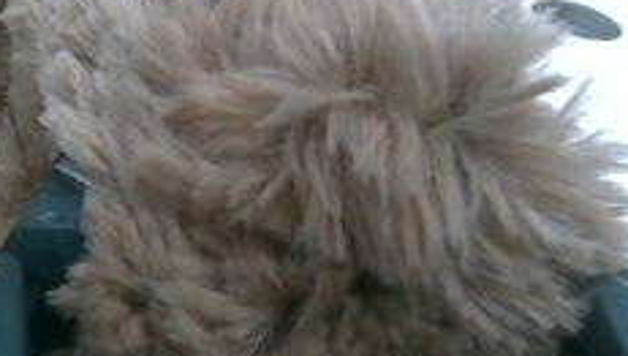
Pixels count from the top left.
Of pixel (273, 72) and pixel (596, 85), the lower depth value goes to pixel (273, 72).
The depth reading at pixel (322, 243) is 0.068 meters.
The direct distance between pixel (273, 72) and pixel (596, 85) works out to 0.281 meters.
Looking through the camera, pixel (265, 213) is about 0.068 meters away.
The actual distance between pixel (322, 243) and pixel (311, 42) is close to 0.025 meters.
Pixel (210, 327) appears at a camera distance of 0.068 meters.
